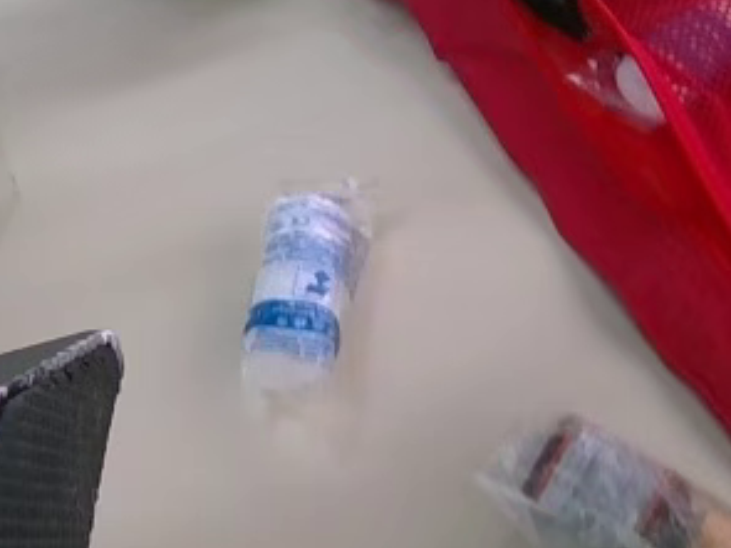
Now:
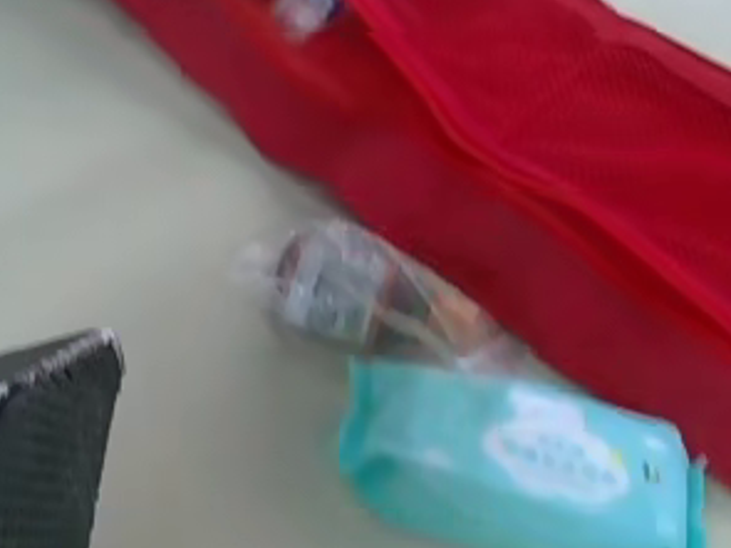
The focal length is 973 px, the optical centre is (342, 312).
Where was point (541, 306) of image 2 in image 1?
out of view
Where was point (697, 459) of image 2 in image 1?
out of view
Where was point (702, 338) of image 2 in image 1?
out of view
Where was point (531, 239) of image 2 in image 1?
out of view
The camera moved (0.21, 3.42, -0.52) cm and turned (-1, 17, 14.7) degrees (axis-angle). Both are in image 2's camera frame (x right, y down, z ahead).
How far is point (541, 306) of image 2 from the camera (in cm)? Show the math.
In image 1: out of view, so can't triangulate
Depth by eye ≈ 30.6 cm
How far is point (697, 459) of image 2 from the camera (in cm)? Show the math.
In image 1: out of view, so can't triangulate
Depth by eye ≈ 28.2 cm
